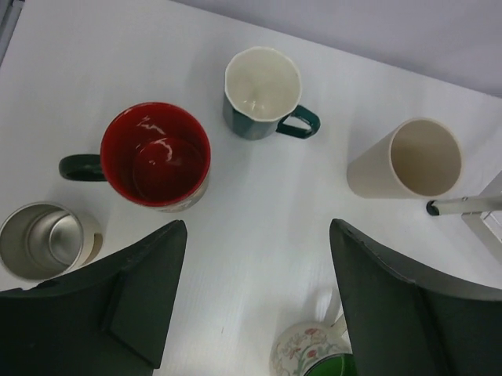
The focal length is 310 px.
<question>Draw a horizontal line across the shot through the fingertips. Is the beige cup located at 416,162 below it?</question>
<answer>no</answer>
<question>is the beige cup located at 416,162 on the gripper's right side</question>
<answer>yes</answer>
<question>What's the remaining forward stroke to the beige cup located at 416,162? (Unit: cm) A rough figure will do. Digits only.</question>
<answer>19</answer>
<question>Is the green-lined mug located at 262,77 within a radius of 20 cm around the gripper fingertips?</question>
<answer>no</answer>
